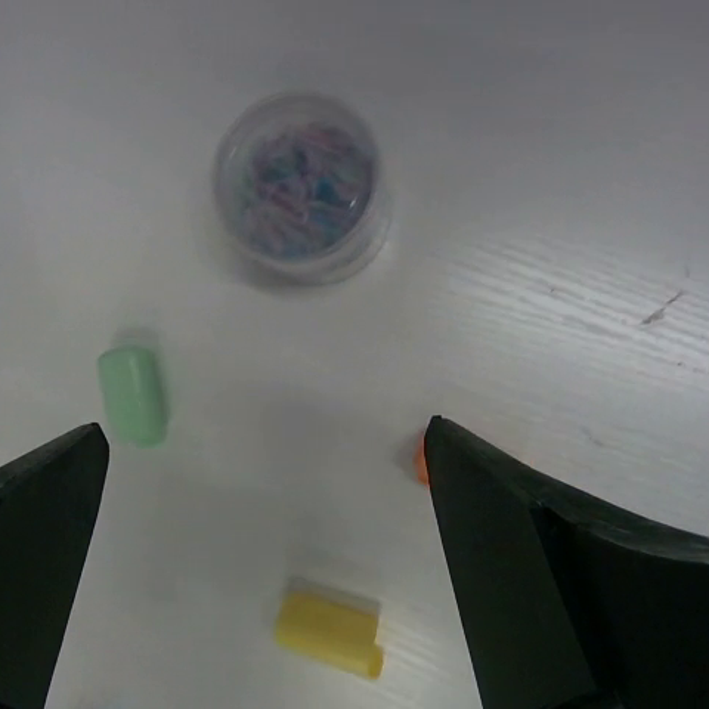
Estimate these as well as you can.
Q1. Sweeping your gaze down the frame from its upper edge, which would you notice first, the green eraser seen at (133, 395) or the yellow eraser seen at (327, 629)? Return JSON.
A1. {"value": "the green eraser"}

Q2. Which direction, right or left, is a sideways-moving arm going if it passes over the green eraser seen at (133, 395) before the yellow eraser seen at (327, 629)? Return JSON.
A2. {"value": "right"}

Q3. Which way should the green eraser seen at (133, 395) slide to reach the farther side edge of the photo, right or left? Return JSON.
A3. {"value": "right"}

